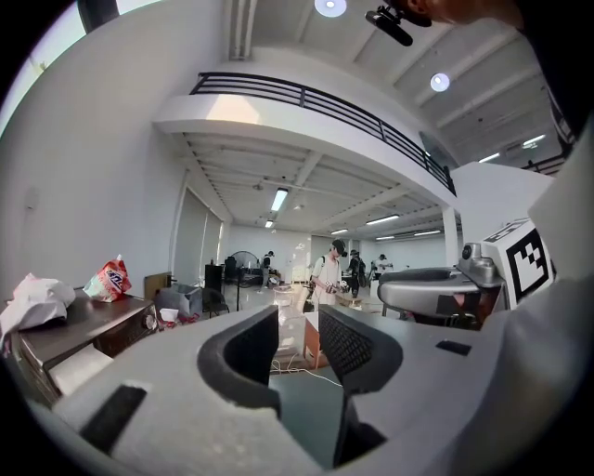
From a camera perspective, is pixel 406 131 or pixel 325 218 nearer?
pixel 406 131

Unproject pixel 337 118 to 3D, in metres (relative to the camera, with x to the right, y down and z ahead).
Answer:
(0.605, -1.746, 1.663)

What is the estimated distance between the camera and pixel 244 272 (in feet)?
16.76

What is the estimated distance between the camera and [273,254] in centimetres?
536.6

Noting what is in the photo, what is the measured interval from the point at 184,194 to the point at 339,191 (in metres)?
3.09

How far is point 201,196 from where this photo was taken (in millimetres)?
2937

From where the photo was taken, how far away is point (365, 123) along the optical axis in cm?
185.3

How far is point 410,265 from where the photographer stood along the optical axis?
442.3 cm

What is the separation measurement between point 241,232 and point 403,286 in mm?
5586

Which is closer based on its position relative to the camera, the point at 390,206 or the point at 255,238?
the point at 390,206

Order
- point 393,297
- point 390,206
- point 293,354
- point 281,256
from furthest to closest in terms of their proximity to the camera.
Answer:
1. point 281,256
2. point 390,206
3. point 293,354
4. point 393,297

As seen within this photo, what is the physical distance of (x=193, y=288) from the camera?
1779 mm

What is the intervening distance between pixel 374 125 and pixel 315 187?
167.9 cm

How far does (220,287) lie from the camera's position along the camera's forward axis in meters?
2.82

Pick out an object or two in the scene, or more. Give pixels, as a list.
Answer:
- machine (92, 324)

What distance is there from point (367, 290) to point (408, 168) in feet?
13.58

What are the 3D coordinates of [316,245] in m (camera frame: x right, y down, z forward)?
(0.769, 0.367, 5.443)

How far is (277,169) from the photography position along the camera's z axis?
2372 millimetres
